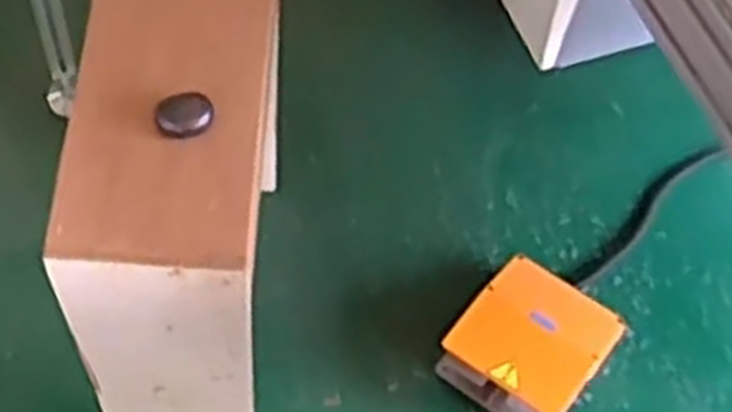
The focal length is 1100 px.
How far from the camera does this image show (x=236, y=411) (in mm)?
1485

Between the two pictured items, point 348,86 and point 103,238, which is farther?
point 348,86

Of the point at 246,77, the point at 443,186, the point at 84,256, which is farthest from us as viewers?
the point at 443,186

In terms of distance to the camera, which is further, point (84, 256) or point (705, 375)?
point (705, 375)

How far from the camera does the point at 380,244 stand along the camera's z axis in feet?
5.928

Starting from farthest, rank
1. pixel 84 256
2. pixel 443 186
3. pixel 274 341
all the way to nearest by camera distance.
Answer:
pixel 443 186, pixel 274 341, pixel 84 256

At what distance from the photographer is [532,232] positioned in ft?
6.315

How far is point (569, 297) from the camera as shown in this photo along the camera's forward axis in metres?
1.734

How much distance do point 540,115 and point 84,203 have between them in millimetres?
1144

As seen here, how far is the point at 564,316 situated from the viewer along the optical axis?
1.708 m

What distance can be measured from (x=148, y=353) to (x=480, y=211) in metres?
0.770

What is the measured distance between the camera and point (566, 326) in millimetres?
1697

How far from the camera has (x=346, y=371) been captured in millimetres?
1695

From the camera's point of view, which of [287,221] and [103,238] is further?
[287,221]

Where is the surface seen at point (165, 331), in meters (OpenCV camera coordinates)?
(-0.230, 0.145, 1.243)

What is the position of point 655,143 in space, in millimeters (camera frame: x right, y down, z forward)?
(501, -110, 1998)

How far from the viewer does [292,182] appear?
1.877 metres

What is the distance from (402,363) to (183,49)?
71.8 cm

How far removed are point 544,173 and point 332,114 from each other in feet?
1.281

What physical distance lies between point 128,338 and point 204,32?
36.7 centimetres

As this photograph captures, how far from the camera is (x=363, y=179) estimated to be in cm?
194.0

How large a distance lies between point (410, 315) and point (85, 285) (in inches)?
29.74

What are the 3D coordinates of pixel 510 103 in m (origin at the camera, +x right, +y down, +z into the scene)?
(0.264, -0.190, 2.077)
